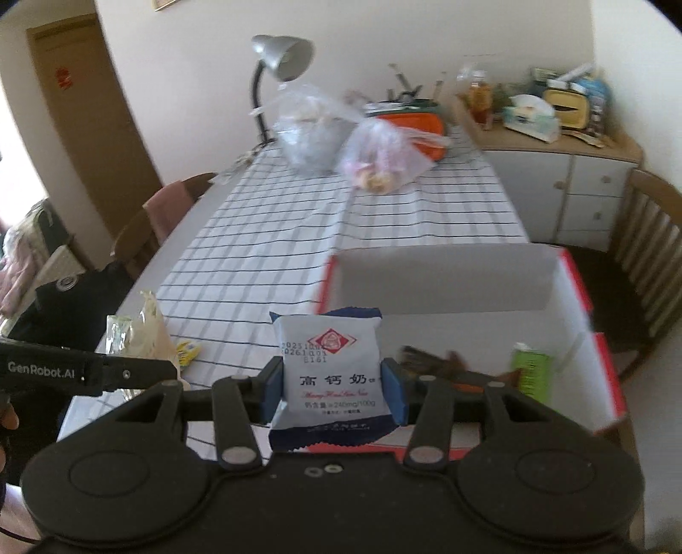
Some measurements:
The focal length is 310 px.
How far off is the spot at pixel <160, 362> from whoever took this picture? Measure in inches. Its depth is about 6.6in.
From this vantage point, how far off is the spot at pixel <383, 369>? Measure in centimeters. 12.2cm or so.
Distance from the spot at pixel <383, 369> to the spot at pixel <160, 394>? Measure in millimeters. Roughly 82mm in a straight line.
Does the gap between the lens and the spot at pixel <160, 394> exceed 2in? yep
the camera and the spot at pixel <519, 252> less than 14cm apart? nope
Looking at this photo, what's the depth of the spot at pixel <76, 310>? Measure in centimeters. That's 67.6cm.
